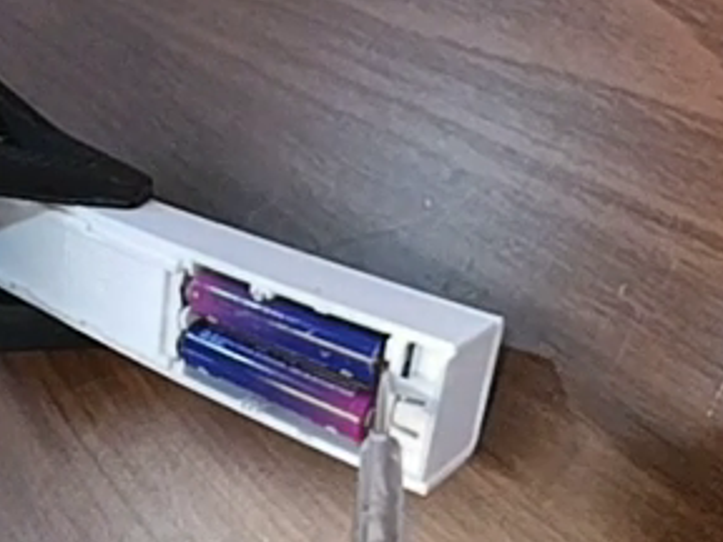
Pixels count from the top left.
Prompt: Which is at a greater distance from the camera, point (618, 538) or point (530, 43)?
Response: point (530, 43)

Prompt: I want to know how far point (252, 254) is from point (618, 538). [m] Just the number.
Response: 0.087

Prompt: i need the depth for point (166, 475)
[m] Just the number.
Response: 0.195

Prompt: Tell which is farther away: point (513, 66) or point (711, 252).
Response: point (513, 66)

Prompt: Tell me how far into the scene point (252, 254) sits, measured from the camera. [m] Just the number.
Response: 0.165

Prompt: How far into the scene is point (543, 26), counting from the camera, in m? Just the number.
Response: 0.180

